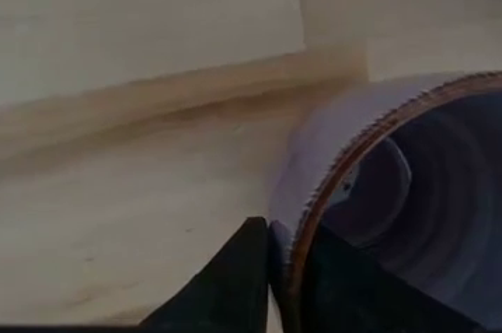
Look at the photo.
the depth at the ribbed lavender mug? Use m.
0.134
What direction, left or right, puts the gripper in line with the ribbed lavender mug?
right
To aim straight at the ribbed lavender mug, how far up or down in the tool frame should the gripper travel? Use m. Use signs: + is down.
-0.005
